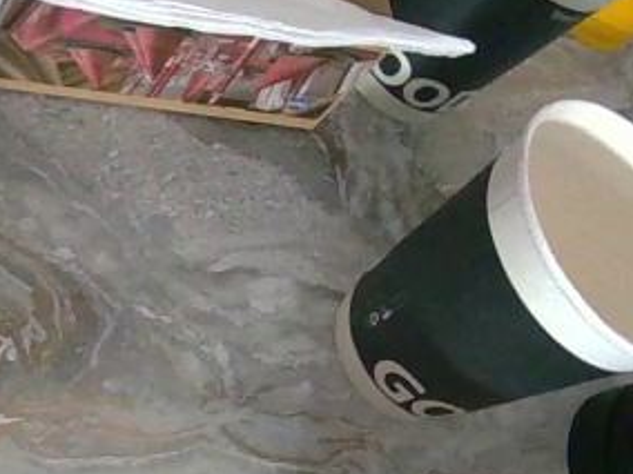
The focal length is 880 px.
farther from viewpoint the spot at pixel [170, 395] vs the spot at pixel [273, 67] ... The spot at pixel [273, 67]
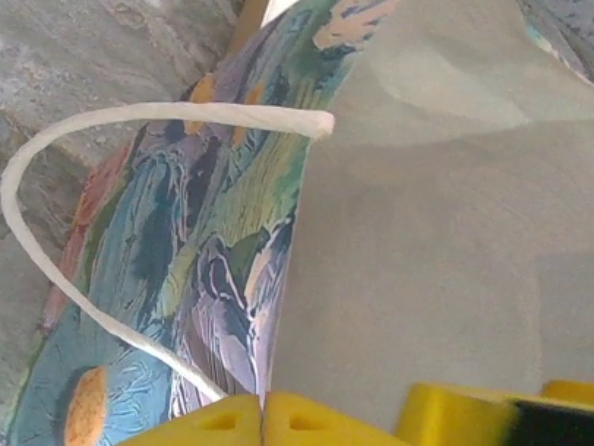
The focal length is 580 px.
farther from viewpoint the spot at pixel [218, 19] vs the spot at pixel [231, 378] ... The spot at pixel [218, 19]
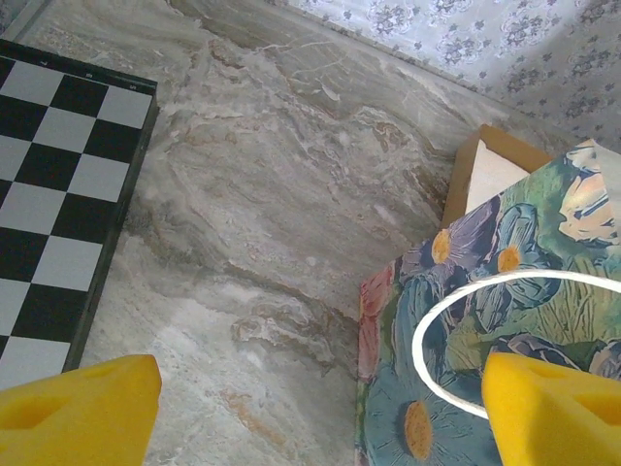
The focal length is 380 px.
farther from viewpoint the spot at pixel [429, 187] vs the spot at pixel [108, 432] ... The spot at pixel [429, 187]
